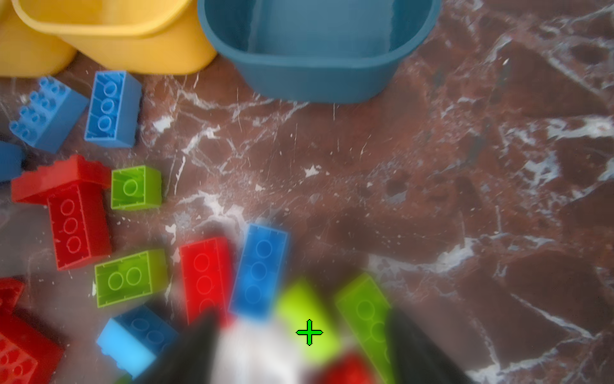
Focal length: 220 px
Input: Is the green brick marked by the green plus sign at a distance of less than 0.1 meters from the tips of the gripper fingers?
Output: yes
